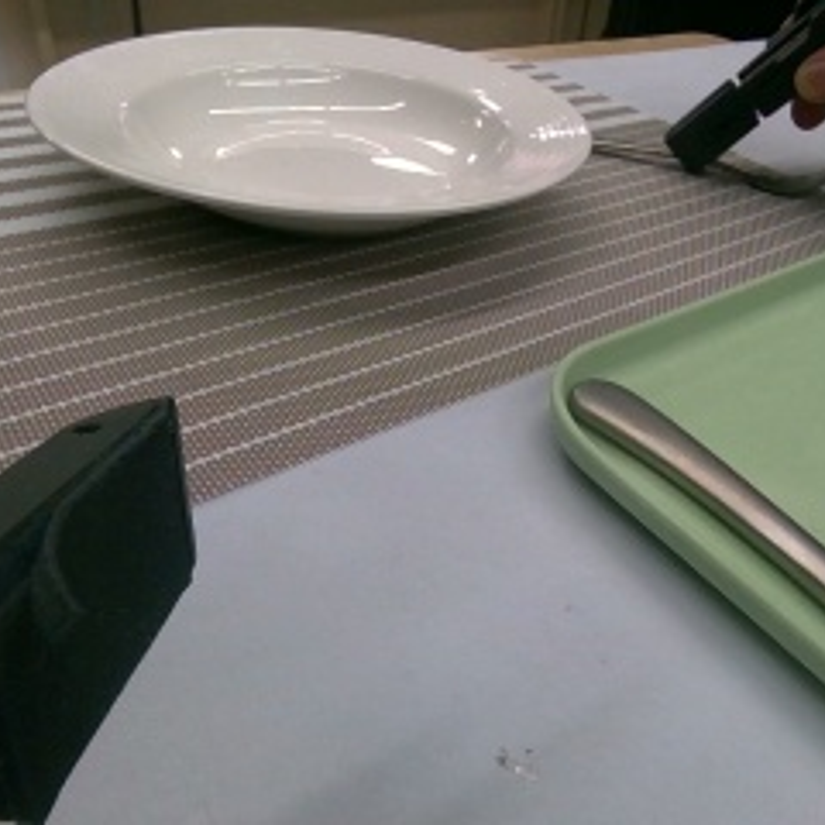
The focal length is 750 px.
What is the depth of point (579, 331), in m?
0.25
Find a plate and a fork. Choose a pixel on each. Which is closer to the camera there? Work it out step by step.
Plate: pixel (307, 122), depth ≈ 34.4 cm
Fork: pixel (775, 170), depth ≈ 39.8 cm
Compare the depths: 34.4 < 39.8
Closer: plate
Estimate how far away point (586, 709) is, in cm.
14.5
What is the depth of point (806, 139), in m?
0.45
